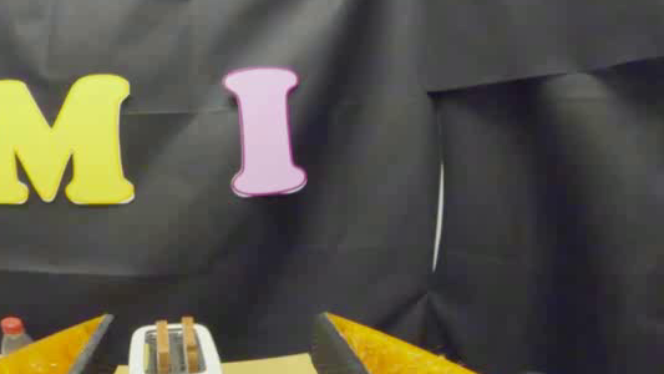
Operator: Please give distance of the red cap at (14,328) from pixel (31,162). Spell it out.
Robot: four hundred thirty-eight millimetres
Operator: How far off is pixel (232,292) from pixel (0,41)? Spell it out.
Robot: eight hundred thirty-nine millimetres
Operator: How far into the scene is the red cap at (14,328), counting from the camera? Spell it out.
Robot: three hundred ninety-one millimetres
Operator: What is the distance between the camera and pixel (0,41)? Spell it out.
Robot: five hundred ninety-one millimetres
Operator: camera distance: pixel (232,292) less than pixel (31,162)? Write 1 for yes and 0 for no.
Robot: 0
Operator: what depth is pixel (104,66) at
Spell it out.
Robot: seven hundred eight millimetres
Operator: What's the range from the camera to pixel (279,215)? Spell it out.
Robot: eight hundred eighty-three millimetres
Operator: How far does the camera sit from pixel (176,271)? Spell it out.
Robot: seven hundred ninety-one millimetres
